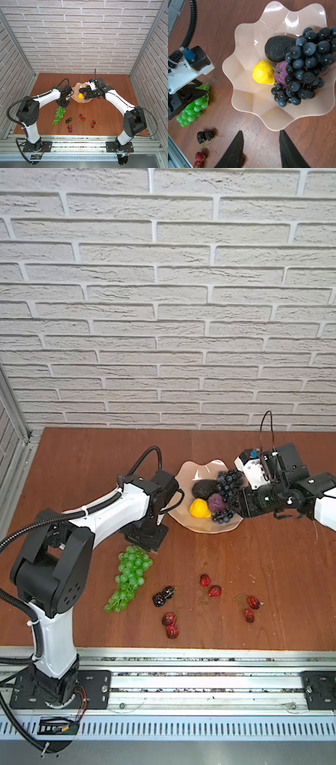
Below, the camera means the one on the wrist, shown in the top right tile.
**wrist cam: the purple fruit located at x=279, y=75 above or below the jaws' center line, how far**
0.4 inches up.

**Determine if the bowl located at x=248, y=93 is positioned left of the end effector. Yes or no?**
Yes.

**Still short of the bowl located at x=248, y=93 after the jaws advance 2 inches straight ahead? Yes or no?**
Yes.

